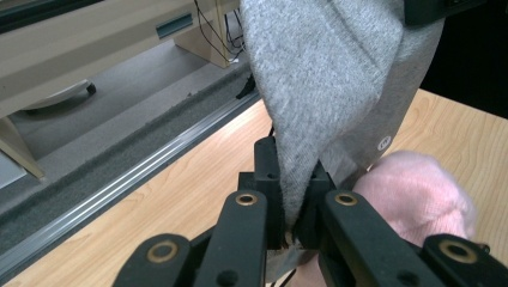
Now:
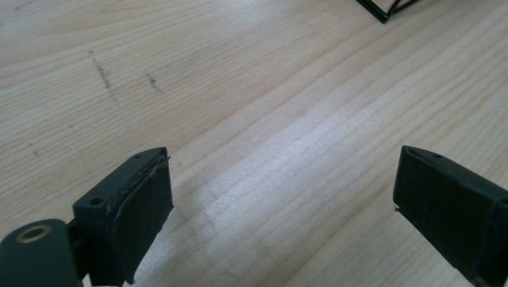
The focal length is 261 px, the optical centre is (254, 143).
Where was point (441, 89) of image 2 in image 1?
out of view
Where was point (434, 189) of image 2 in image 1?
on the gripper
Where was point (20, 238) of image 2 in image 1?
on the gripper
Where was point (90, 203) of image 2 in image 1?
on the gripper
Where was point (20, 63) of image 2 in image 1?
out of view
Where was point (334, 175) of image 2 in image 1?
out of view
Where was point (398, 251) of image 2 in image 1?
out of view
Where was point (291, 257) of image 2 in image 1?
out of view
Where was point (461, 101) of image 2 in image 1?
out of view
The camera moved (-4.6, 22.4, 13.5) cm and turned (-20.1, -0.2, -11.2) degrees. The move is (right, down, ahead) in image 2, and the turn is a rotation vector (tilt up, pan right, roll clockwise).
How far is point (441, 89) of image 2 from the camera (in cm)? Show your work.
Match in image 1: out of view, so can't triangulate
Estimated depth ≈ 14.6 cm
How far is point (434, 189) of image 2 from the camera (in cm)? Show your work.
Match in image 1: it moves with the camera, so can't triangulate
Estimated depth ≈ 7.6 cm
